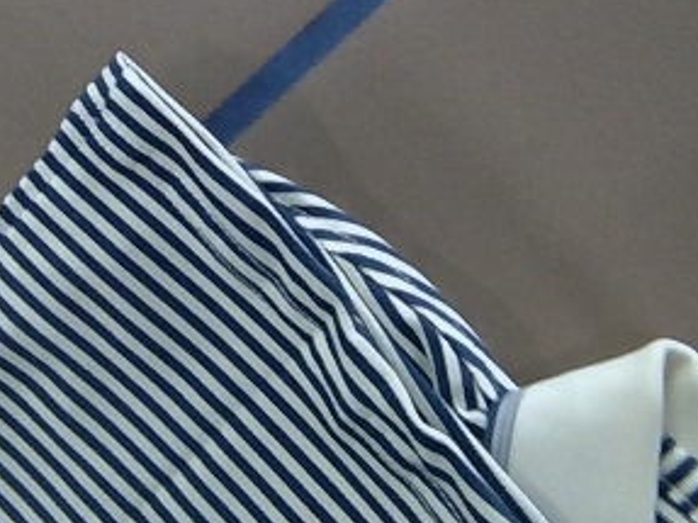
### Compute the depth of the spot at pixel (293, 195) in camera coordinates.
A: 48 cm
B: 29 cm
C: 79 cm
B

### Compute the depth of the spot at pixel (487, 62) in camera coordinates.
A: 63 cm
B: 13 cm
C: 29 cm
C

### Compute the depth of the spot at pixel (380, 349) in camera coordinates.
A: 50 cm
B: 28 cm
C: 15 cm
B

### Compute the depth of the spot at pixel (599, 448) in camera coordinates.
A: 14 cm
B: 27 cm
B

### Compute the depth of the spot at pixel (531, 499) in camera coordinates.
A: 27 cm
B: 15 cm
A

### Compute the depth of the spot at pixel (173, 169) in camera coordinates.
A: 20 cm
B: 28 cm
B

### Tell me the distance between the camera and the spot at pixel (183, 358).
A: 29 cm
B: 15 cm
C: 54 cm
A

